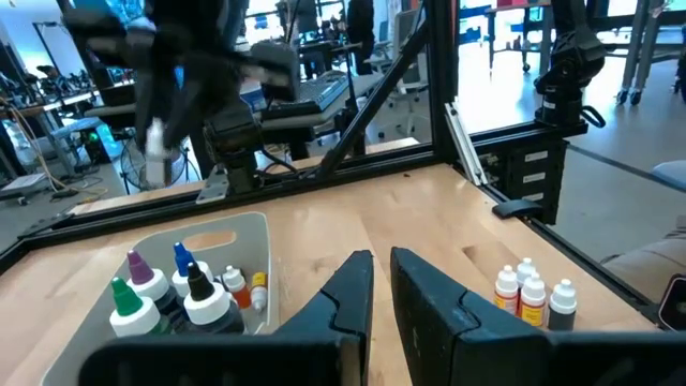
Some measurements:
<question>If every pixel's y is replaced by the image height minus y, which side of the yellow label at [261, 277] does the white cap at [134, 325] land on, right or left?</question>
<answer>left</answer>
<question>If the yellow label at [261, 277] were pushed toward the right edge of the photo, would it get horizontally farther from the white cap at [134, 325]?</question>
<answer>yes</answer>
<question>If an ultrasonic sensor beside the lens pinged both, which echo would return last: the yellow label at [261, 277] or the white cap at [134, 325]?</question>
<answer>the yellow label</answer>
